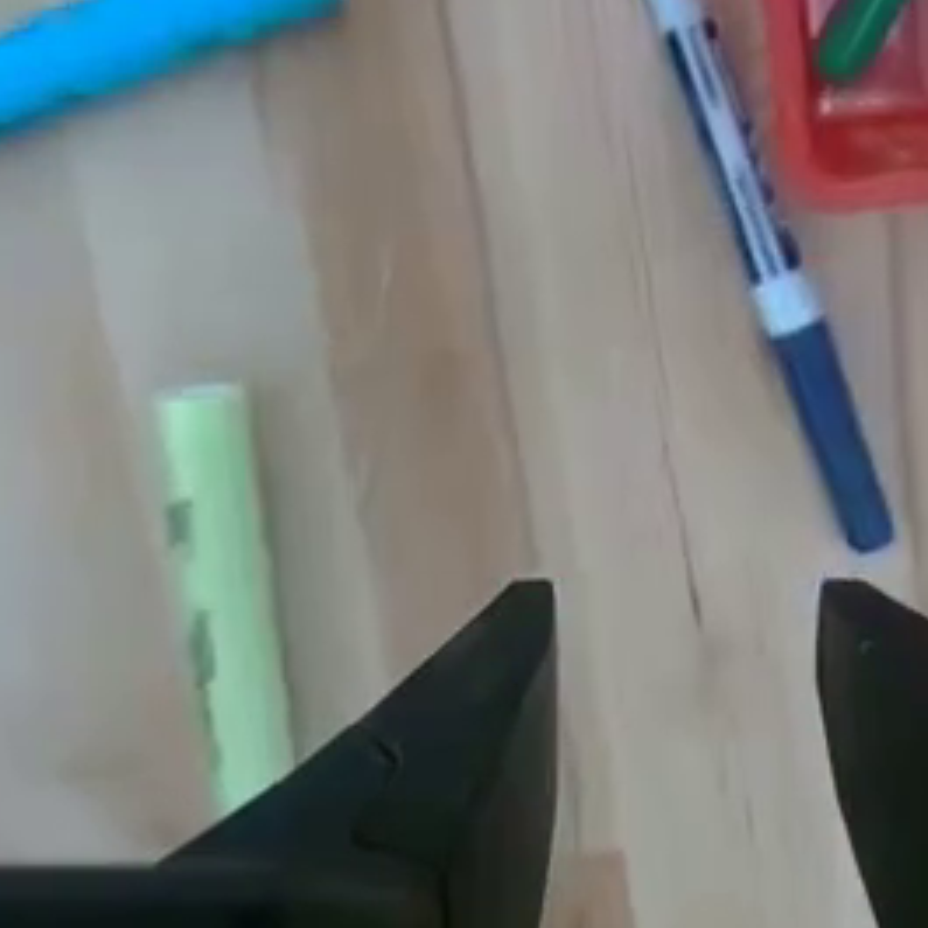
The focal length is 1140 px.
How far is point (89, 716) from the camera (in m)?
0.243
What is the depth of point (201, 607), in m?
0.224
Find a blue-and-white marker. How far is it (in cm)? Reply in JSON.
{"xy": [754, 225], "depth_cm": 21.1}
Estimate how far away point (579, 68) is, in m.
0.216
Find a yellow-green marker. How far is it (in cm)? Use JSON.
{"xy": [222, 632], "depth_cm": 22.5}
